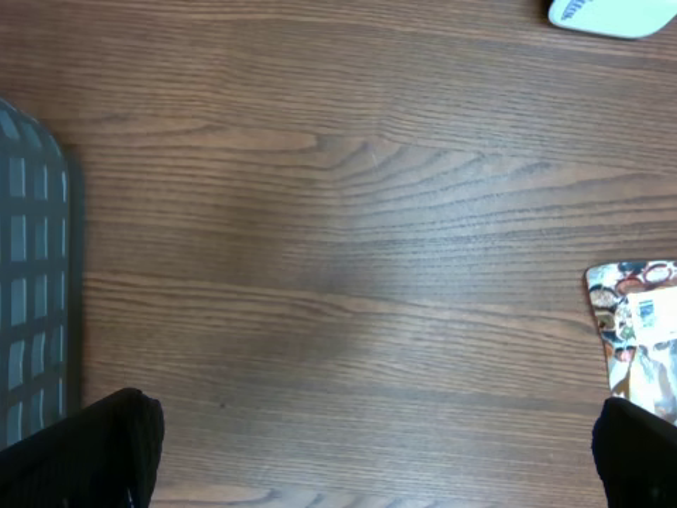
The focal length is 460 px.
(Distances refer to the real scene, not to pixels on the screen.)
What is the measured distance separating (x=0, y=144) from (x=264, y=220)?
6.52 inches

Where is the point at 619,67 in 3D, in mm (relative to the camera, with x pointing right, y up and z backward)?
(227, 151, -350)

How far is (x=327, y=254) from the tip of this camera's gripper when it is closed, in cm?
27.0

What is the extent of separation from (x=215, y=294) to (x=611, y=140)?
340mm

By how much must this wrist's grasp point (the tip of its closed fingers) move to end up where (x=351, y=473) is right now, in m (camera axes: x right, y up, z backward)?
(0.005, -0.143, -0.272)

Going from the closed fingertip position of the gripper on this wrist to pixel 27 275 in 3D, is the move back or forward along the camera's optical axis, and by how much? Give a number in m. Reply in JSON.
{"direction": "forward", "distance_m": 0.185}

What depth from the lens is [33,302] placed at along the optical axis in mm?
286

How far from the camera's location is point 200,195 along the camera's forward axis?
1.194 feet

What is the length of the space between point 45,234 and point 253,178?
141mm

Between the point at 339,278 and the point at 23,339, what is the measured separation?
20.4 centimetres

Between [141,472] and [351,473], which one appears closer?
[141,472]

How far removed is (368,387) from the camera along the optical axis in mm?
364

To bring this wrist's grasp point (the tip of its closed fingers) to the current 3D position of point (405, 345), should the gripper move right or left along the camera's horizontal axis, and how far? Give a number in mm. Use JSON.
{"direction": "right", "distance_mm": 47}

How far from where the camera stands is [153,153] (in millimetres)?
364

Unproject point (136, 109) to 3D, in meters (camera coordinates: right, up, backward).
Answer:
(-0.154, 0.111, -0.364)

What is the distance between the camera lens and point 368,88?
0.357 metres

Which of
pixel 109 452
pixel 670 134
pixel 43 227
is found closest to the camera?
pixel 109 452

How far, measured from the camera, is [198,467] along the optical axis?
371mm

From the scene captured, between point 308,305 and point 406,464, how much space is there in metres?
0.152

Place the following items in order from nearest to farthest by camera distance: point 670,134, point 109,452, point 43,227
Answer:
1. point 109,452
2. point 43,227
3. point 670,134

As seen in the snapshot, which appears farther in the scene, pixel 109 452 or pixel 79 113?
pixel 79 113

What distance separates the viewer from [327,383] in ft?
1.199

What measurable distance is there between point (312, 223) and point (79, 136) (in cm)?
19.0

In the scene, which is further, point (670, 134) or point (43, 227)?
point (670, 134)

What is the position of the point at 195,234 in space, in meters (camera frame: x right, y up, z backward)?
(-0.110, 0.015, -0.365)

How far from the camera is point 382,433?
1.199 ft

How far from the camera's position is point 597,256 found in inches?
14.00
